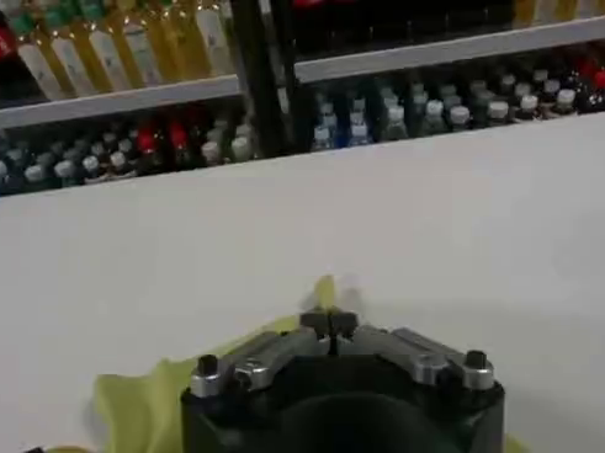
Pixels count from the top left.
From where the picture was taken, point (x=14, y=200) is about 39 centimeters away.
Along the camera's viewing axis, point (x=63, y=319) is 26 centimeters out.
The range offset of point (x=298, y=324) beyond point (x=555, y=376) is 4 centimeters.
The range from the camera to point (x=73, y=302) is 27 centimeters.
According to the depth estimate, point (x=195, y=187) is 35 centimeters from the camera.
